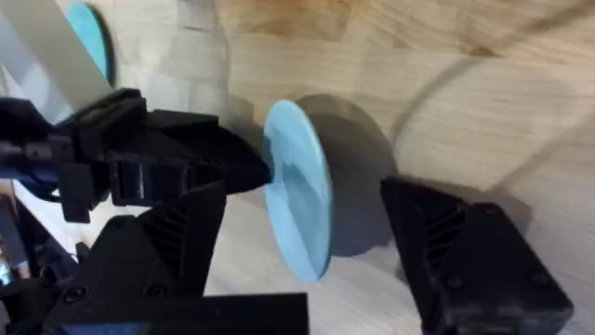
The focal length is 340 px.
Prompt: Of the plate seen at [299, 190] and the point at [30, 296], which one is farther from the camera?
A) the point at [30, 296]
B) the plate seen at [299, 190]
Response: A

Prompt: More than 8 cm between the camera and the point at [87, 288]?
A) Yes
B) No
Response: A

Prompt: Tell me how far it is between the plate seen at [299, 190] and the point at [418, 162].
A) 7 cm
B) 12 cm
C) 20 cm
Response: A

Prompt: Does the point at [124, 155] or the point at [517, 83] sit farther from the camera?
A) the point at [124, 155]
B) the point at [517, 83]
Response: A

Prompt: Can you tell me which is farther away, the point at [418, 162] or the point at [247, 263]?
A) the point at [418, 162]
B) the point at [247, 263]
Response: B

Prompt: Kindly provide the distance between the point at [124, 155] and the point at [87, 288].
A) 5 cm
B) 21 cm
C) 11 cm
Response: C

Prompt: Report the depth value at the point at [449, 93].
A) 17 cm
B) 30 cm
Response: A

